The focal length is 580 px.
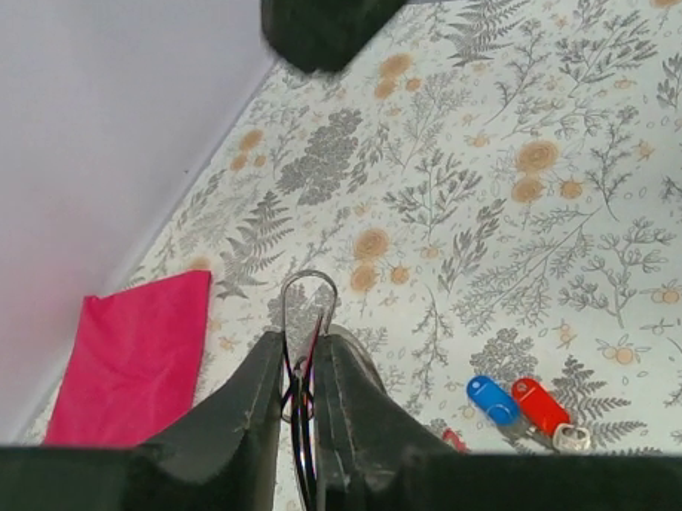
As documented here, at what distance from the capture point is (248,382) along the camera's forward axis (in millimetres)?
103

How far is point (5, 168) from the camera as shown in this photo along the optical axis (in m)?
0.651

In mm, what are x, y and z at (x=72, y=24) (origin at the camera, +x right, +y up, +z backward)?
(-322, 277, -678)

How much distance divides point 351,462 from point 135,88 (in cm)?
78.3

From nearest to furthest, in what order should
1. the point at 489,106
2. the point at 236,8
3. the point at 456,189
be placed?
1. the point at 456,189
2. the point at 489,106
3. the point at 236,8

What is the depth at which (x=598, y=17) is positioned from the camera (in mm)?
639

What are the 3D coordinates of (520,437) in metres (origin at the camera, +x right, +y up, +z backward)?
(0.134, -0.136, -0.433)

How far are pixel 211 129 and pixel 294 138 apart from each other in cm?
17.2

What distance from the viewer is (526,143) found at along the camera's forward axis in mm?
586

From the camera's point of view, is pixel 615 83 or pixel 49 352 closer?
pixel 615 83

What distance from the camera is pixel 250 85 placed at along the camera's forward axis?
91.0 cm

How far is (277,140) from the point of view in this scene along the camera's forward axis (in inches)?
30.96

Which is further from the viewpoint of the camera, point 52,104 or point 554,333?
point 52,104

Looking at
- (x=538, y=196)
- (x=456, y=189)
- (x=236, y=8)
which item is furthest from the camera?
(x=236, y=8)

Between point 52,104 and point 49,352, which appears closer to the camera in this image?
point 52,104

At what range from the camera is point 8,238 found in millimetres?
668

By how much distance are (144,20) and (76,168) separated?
0.709 feet

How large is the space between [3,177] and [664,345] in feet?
2.246

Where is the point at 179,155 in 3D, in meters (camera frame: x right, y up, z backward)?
(-0.236, 0.145, -0.833)

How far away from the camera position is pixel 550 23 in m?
0.669

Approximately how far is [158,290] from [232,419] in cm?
64.1

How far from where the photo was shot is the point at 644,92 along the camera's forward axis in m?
0.556

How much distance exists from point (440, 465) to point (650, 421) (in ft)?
1.422
